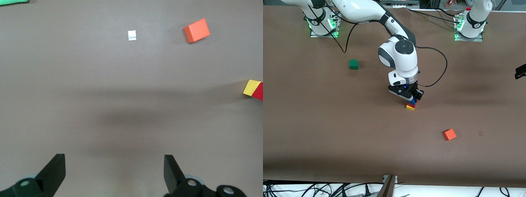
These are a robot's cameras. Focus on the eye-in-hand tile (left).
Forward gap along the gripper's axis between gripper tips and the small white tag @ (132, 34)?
38.7 cm
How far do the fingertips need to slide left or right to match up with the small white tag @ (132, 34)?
right 3.2 cm
